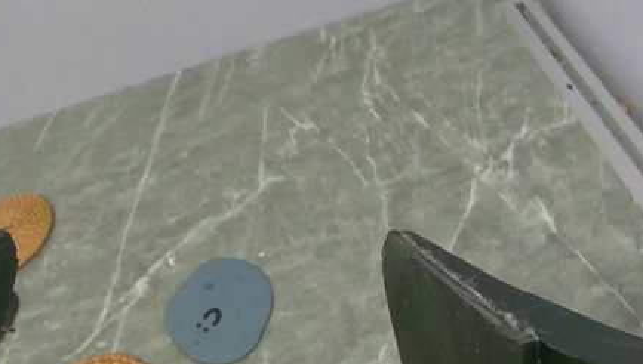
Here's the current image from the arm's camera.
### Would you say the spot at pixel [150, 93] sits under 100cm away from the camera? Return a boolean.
true

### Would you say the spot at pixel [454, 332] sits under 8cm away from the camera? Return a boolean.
false

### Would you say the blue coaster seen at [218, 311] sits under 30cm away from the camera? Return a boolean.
false

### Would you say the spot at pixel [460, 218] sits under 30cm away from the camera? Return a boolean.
false

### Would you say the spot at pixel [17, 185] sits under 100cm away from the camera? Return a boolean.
true

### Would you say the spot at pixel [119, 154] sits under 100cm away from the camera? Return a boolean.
true

